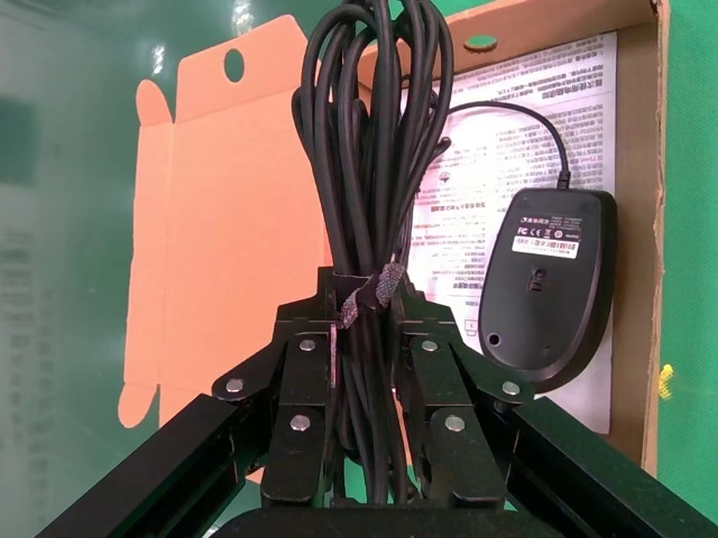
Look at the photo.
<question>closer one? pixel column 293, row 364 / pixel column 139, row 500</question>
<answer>pixel column 139, row 500</answer>
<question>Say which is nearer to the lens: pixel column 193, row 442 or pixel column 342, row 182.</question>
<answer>pixel column 193, row 442</answer>
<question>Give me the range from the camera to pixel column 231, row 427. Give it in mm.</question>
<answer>98</answer>
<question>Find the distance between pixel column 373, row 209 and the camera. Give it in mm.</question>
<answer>147</answer>
